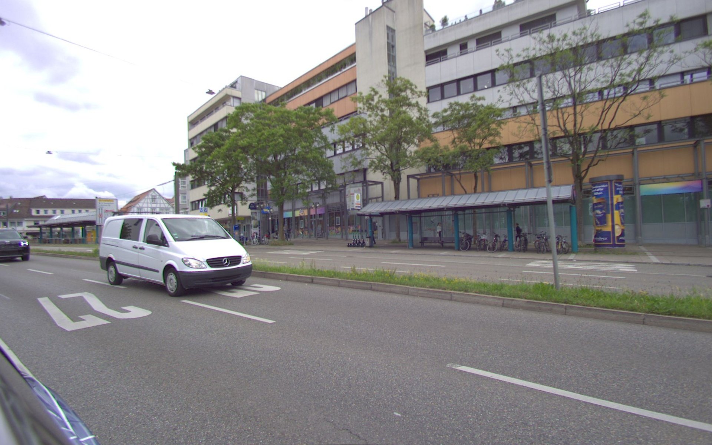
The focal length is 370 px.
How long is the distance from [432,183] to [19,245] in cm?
3023

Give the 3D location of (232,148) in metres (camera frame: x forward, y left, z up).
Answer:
(31.64, 10.07, 6.03)

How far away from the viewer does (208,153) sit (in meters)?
34.9

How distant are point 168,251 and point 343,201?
34529mm

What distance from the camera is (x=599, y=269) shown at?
1476cm

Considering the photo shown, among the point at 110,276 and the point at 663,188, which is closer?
the point at 110,276

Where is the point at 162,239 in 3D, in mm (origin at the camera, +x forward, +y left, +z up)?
(10261, 5222, -494)

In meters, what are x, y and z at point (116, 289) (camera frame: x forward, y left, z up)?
(9.56, 6.06, -1.71)

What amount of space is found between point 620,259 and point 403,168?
58.8ft

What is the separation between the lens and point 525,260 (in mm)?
18348

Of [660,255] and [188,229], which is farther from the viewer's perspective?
[660,255]

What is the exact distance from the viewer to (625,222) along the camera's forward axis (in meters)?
20.0

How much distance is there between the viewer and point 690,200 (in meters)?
24.9

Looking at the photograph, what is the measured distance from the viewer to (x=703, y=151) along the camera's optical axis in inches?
964

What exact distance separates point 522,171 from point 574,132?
4.53 metres

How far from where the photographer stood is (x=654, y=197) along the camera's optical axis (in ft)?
85.3

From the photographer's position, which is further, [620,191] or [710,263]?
[620,191]

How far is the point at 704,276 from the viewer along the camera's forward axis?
12.1 metres

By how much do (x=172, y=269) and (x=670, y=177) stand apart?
31.4 meters

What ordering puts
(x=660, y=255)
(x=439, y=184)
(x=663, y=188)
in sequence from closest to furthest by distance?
(x=660, y=255)
(x=663, y=188)
(x=439, y=184)

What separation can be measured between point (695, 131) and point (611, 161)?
4923 mm

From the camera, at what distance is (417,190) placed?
1523 inches

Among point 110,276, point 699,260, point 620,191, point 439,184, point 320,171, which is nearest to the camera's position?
point 110,276
